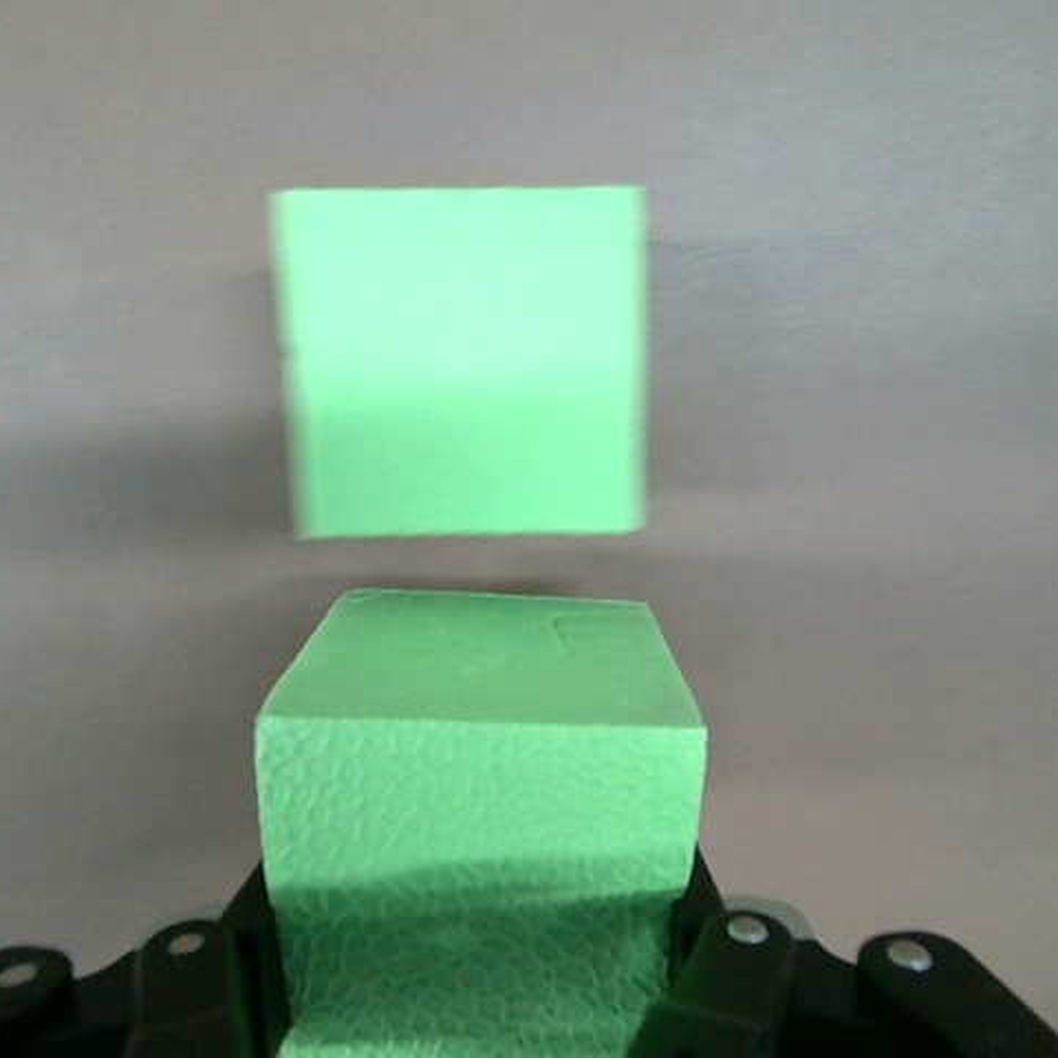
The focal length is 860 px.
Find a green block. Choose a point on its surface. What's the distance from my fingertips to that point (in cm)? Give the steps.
Where the fingertips would meet: at (489, 843), depth ≈ 16.4 cm
Green block: at (463, 340), depth ≈ 14.7 cm
Forward = object depth - fingertip depth = 14.7 - 16.4 = -1.7 cm
Right of the fingertips ≈ -0.3 cm
Down from the fingertips ≈ -9.3 cm
Distance = sqrt(forward^2 + right^2 + down^2) = sqrt((-1.7)^2 + (-0.3)^2 + (-9.3)^2) = 9.5 cm
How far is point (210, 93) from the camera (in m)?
0.192
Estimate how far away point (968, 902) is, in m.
0.241
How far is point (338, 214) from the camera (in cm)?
14.1
